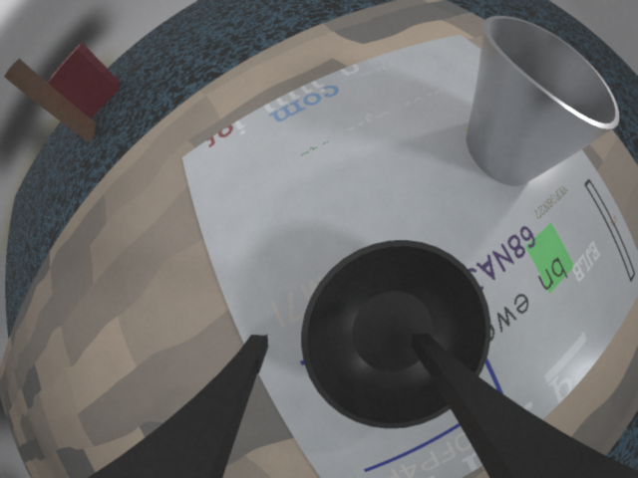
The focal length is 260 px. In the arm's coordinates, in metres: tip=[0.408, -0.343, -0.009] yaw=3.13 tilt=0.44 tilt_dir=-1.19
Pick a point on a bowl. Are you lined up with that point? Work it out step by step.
Bowl: at (380, 328)
Spot straight below the gripper: (347, 333)
Error right in the picture ≈ 0.018 m
Error up in the picture ≈ 0.003 m
Picture right, in the arm's axes = (cos(yaw), sin(yaw)) = (cos(3.13), sin(3.13)) = (-1.000, 0.012)
Picture up, in the arm's axes = (-sin(yaw), cos(yaw)) = (-0.012, -1.000)
Move = error right × picture right + error up × picture up = 0.018 × (-1.000, 0.012) + 0.003 × (-0.012, -1.000) = (-0.018, -0.003) m
Goal = tip + move = (0.408, -0.343) + (-0.018, -0.003) = (0.390, -0.346) m
Length of the move = √((-0.018)² + (-0.003)²) = 0.018 m
Lined up (within 0.02 m)? 0.018 < 0.02, so yes
